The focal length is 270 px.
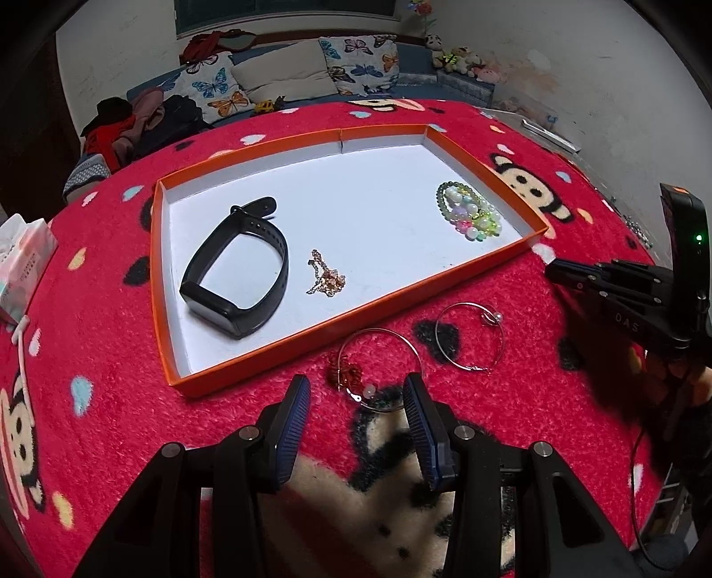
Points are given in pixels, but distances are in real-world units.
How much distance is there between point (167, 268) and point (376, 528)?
0.674ft

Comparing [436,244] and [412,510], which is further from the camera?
[436,244]

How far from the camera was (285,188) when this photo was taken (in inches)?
8.62

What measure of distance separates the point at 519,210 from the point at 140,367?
0.337 m

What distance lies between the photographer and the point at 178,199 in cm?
20.1

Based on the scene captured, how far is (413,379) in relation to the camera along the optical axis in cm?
10.9

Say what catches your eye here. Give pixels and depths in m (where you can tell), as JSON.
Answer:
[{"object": "pearl", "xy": [469, 337], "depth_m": 0.167}, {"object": "black wristband", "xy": [235, 276], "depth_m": 0.169}, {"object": "tray", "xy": [356, 318], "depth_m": 0.138}, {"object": "red charm", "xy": [347, 375], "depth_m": 0.145}, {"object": "gold chain", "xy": [327, 277]}]

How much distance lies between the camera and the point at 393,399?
0.141m

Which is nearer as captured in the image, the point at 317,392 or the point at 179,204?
the point at 317,392

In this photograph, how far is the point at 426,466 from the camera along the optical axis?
0.073 metres

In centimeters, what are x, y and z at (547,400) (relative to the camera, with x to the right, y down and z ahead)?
(12.8, 6.1, 14.4)

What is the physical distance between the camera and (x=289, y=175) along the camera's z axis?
22.9cm

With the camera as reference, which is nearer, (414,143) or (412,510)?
(412,510)

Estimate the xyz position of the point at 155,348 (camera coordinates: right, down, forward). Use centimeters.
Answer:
(-13.0, 2.5, 14.1)

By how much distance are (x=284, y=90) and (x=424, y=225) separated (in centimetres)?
158.6

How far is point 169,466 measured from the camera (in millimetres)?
56

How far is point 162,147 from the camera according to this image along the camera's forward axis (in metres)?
0.829

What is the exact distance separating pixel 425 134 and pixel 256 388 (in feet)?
1.068
